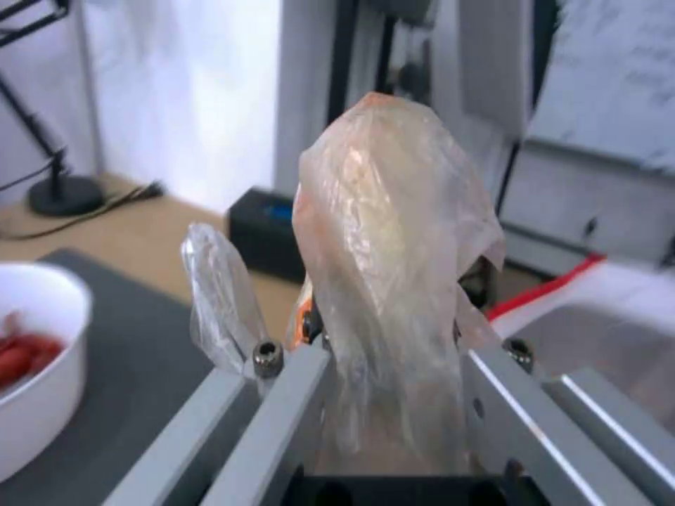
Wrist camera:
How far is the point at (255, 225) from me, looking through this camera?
It's 66.9 centimeters away.
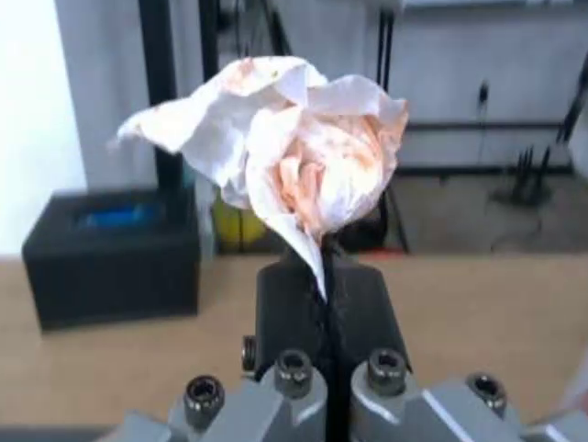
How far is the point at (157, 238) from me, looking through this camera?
It's 53.2 centimeters away.
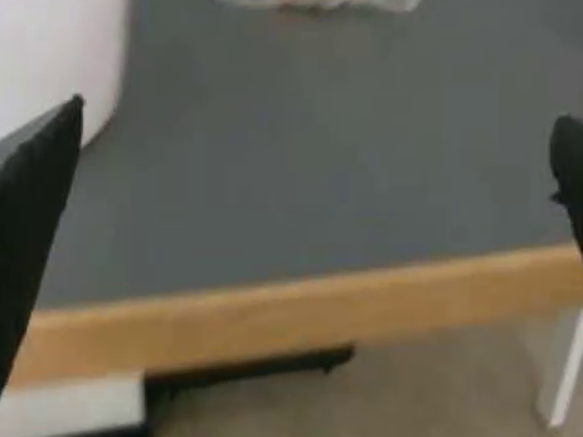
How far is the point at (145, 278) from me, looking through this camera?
It's 25.8 centimeters away.
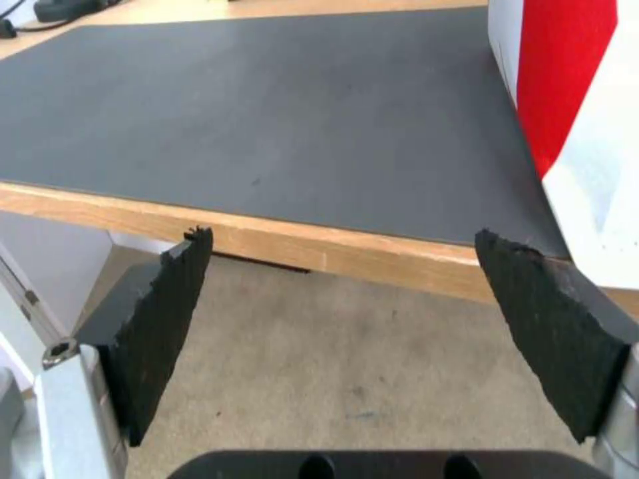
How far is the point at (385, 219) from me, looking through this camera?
It's 21.3 centimeters away.
